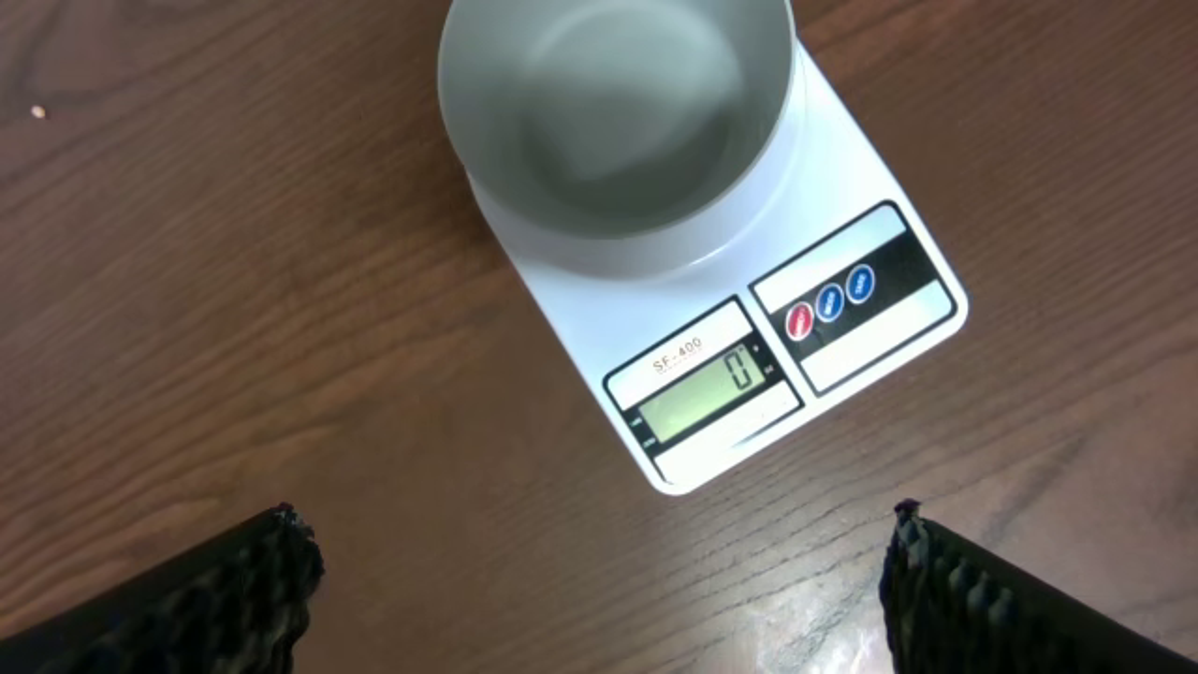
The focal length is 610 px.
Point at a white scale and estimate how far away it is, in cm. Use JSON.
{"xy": [721, 347], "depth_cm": 25.5}
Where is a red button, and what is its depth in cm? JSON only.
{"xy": [800, 319], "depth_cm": 25.2}
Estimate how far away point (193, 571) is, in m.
0.072
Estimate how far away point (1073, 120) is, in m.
0.256
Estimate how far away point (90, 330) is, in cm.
32.1
